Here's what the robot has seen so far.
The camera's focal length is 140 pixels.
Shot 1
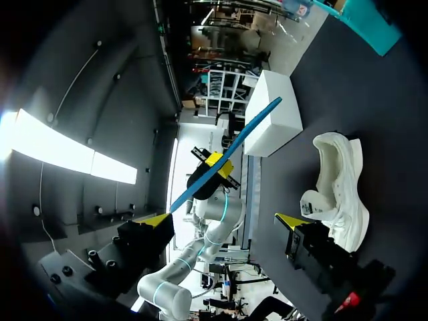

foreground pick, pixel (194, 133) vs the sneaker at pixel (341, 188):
the sneaker at pixel (341, 188)
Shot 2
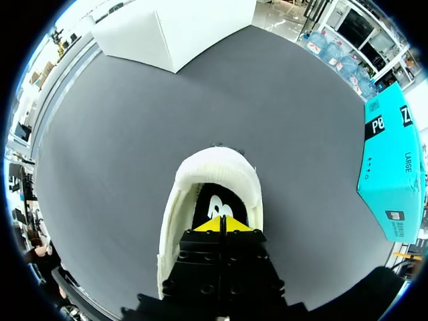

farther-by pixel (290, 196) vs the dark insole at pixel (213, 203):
0.05 meters
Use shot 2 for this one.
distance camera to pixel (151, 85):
0.20 meters
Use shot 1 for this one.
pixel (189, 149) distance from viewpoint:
5.01 meters
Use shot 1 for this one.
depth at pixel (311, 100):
0.40 meters
